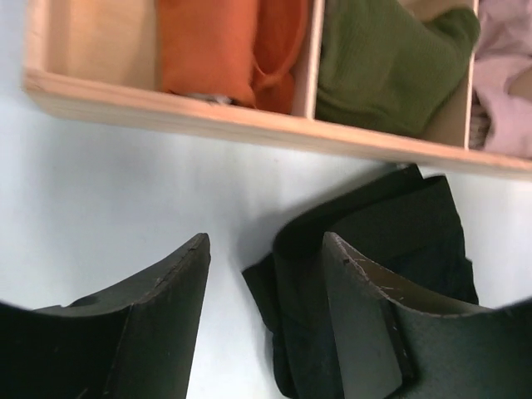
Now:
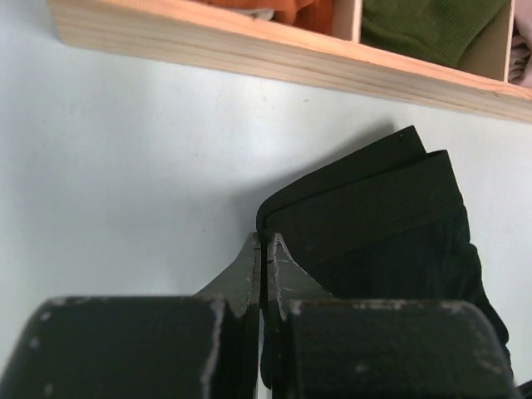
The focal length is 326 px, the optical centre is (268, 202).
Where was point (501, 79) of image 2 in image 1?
[462, 146]
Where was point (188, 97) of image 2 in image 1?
[162, 160]
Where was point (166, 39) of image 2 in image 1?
[136, 117]
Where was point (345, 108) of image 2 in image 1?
[315, 167]
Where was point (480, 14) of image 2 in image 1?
[437, 90]
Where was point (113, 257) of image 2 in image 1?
hidden
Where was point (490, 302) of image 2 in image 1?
hidden
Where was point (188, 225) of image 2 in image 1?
hidden
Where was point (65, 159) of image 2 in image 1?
[44, 216]
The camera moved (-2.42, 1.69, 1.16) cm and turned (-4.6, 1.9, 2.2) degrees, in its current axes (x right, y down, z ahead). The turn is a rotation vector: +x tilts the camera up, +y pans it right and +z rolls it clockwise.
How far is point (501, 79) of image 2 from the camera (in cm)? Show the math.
Match in image 1: (462, 146)
Lens distortion: small
With the camera's turn undone = (462, 146) rotated by (4.6, -1.9, -2.2) degrees = (448, 113)
Parallax in x = 448 − 501 = -53 px
Pixels from centre = 448 − 268 = 180 px
Depth = (focal length × move right − pixels from centre × move ahead) ÷ parallax = (326 × (-2.42) − 180 × 1.16) ÷ (-53) = (-788.92 − 208.8) ÷ (-53) = -997.72 ÷ (-53) = 18.8 cm
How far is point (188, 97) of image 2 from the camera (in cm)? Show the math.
Match in image 1: (162, 160)
Lens distortion: small
With the camera's turn undone = (162, 160) rotated by (4.6, -1.9, -2.2) degrees = (146, 137)
Parallax in x = 146 − 188 = -42 px
Pixels from centre = 146 − 268 = -122 px
Depth = (focal length × move right − pixels from centre × move ahead) ÷ parallax = (326 × (-2.42) − (-122) × 1.16) ÷ (-42) = (-788.92 − (-141.52)) ÷ (-42) = -647.4 ÷ (-42) = 15.4 cm
